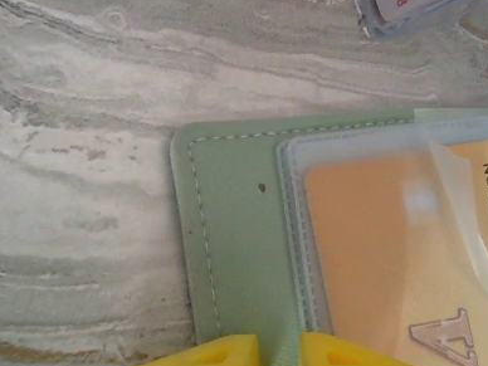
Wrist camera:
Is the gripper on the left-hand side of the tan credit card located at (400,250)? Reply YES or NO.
YES.
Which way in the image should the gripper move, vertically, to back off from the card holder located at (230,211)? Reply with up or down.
Down.
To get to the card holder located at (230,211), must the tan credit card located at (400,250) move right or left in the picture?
Left.
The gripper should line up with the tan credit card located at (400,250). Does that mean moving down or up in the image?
Up.
